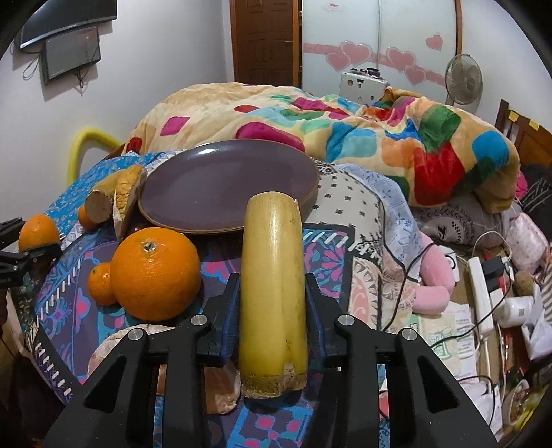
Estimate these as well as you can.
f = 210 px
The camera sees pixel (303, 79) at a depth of 1604 mm.
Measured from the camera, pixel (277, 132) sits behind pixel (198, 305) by 279 mm.
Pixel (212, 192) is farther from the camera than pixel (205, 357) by 154 mm.
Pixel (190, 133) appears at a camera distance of 505 mm.
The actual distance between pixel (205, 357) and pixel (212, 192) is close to 180 mm.
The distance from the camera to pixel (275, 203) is 128 mm.
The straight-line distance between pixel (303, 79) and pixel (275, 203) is 2032 mm.
